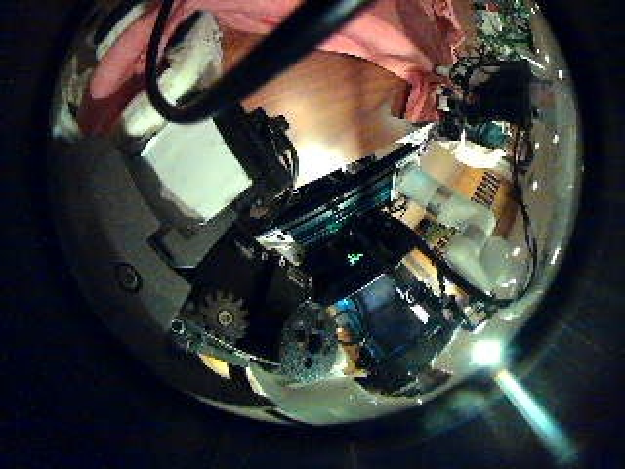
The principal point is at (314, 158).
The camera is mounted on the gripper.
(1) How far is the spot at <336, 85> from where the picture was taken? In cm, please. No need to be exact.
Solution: 17
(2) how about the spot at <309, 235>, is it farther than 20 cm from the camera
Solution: Yes
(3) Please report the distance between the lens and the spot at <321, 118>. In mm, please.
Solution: 177
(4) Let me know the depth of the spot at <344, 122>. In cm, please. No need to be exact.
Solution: 19
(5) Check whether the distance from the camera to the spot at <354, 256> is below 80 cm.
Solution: Yes
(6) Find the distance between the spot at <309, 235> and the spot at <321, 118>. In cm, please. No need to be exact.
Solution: 31
